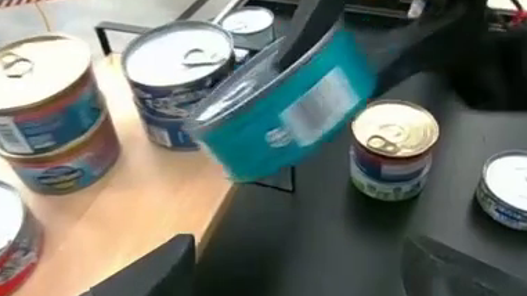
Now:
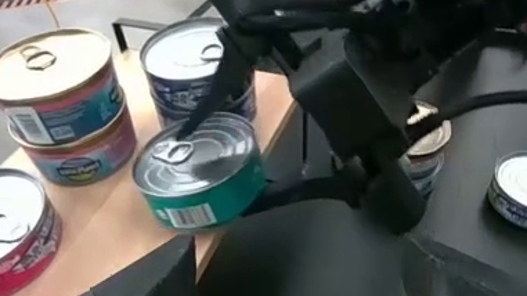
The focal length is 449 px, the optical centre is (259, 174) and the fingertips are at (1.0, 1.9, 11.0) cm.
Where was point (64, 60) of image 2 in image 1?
[42, 67]
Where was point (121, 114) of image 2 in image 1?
[102, 121]
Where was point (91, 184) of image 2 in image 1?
[73, 193]
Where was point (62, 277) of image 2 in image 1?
[44, 288]
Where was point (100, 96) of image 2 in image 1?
[79, 104]
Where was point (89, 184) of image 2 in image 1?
[71, 193]
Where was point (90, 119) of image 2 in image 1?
[70, 127]
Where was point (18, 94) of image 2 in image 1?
out of view
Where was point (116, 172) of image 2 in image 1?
[99, 179]
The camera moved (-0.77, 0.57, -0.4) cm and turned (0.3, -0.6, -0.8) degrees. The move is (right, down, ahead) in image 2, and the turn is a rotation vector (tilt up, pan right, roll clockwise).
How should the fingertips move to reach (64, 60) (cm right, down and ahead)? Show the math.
Match in image 1: (42, 67)
Lens distortion: small
Corrected for the turn = (42, 67) rotated by (-0.3, 0.6, 0.8) degrees = (50, 67)
Disparity in x = 50 - 64 = -14 px
Pixels from centre = 50 - 259 = -209 px
Depth = (focal length · move right - pixels from centre · move ahead) / disparity = (449 · (-0.77) - (-209) · (-0.4)) / (-14) = (-345.73 - 83.6) / (-14) = -429.33 / (-14) = 30.7 cm
Right of the camera ≈ -13.5 cm
Down from the camera ≈ -7.8 cm
Offset = (right, down, depth) - fingertips = (-13.5, -7.8, 30.7) - (1.0, 1.9, 11.0) = (-14.5, -9.7, 19.7) cm
Between the fingers? no
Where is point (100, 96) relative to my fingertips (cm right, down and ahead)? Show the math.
Match in image 1: (79, 104)
Lens distortion: small
Corrected for the turn = (79, 104) rotated by (-0.3, 0.6, 0.8) degrees = (86, 104)
Disparity in x = 86 - 100 = -14 px
Pixels from centre = 86 - 259 = -173 px
Depth = (focal length · move right - pixels from centre · move ahead) / disparity = (449 · (-0.77) - (-173) · (-0.4)) / (-14) = (-345.73 - 69.2) / (-14) = -414.93 / (-14) = 29.6 cm
Right of the camera = (x - centre x) · depth / focal length = (100 - 259) · 29.6 / 449 = -10.5 cm
Down from the camera = (y - centre y) · depth / focal length = (96 - 174) · 29.6 / 449 = -5.1 cm
Offset = (right, down, depth) - fingertips = (-10.5, -5.1, 29.6) - (1.0, 1.9, 11.0) = (-11.5, -7.0, 18.6) cm
Between the fingers? no
